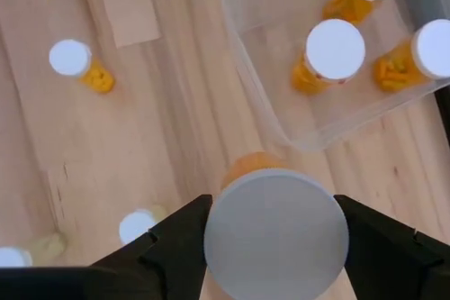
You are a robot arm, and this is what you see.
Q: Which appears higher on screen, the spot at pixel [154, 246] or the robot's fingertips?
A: the robot's fingertips
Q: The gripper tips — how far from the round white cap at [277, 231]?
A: approximately 2.5 cm
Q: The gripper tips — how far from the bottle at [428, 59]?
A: approximately 19.2 cm
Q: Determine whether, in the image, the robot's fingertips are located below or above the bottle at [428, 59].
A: below
